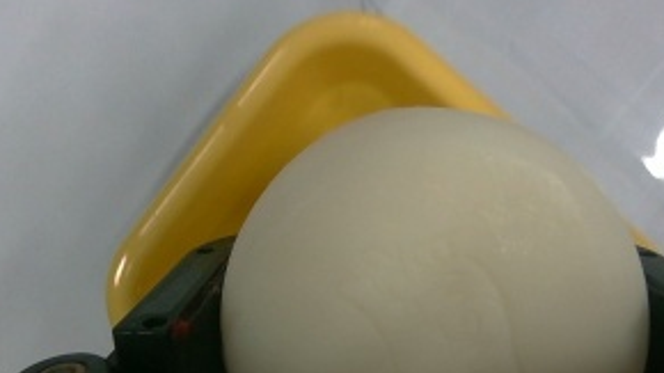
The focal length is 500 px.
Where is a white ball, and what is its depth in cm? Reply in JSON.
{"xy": [436, 321], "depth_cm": 6.9}
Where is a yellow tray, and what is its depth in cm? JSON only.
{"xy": [346, 67], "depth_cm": 11.6}
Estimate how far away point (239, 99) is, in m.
0.10
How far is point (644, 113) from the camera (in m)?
0.14
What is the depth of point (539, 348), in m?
0.07
